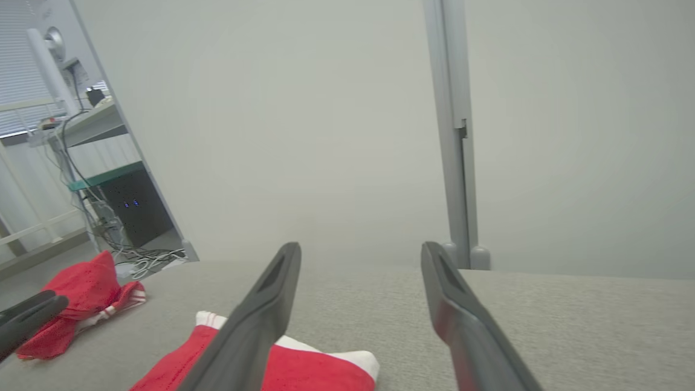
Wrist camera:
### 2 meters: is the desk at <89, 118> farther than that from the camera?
no

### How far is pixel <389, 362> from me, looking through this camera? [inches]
9.3 inches

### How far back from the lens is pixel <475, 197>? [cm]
57.9 centimeters

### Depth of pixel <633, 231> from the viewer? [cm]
47.2 centimeters

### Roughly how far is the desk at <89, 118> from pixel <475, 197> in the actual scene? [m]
1.447 meters

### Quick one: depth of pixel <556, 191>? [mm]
508 millimeters

